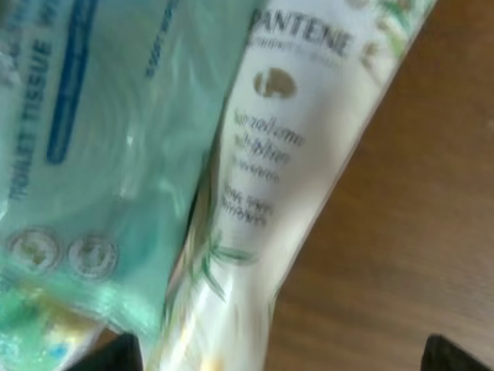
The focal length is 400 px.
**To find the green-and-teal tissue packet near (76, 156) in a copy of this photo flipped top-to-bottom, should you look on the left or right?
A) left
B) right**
A

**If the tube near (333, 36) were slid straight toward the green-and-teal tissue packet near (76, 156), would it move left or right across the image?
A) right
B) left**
B

